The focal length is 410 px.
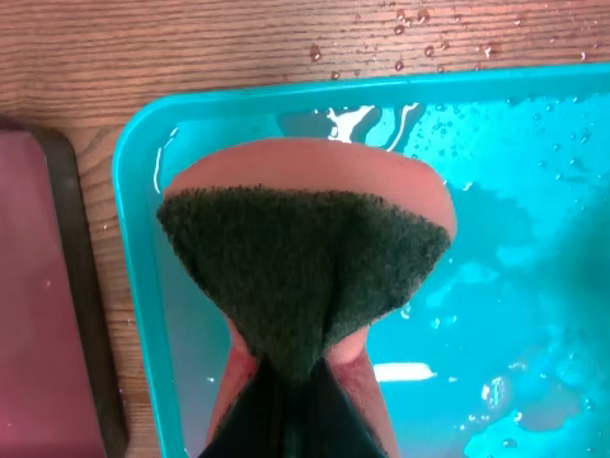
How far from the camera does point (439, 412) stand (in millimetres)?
304

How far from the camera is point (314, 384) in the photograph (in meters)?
0.076

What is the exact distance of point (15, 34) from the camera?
0.242m

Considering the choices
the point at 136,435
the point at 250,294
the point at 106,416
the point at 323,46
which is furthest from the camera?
the point at 136,435

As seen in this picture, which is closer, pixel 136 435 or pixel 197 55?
pixel 197 55

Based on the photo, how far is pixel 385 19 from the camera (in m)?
0.241

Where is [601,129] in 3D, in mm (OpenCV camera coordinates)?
(181, -61, 255)

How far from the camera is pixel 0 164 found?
0.257m

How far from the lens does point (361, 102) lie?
0.248 meters

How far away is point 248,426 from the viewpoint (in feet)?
0.203

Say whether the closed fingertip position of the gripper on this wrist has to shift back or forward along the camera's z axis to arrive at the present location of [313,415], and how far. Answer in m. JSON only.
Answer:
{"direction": "back", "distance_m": 0.029}

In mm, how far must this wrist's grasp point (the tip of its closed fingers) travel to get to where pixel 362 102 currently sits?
192

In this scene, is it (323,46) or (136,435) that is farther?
(136,435)

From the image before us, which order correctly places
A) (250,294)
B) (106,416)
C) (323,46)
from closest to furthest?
1. (250,294)
2. (323,46)
3. (106,416)

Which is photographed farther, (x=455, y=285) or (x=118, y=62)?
(x=455, y=285)

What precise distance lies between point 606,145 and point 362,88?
15.7 cm

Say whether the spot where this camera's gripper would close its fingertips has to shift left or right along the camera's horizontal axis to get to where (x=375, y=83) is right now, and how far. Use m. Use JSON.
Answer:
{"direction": "right", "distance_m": 0.044}

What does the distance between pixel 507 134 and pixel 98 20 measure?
0.256m

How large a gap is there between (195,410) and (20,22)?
28.0cm

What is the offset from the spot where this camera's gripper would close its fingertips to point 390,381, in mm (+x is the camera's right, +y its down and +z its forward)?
(65, 75, 202)

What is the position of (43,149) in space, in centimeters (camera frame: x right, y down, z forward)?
(-14.7, -4.5, 22.6)

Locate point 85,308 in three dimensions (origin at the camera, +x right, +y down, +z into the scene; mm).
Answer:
(-142, 51, 262)

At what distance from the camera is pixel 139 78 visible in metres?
0.248

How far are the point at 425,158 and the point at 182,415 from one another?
0.251 m

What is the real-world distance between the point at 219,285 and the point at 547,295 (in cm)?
26.9

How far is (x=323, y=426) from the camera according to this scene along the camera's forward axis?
62mm
